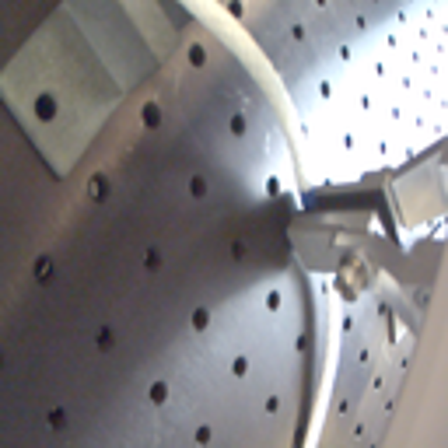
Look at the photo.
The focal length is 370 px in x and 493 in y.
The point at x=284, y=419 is 0.0 centimeters above the tabletop.
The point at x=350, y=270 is 4.7 centimeters above the tabletop.
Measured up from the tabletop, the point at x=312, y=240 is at 2.4 centimeters.
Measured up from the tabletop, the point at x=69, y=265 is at 0.0 centimeters.
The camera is 11.1 centimeters above the tabletop.
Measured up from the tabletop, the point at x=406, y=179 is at 5.7 centimeters.
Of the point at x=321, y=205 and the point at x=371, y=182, the point at x=321, y=205 is lower.
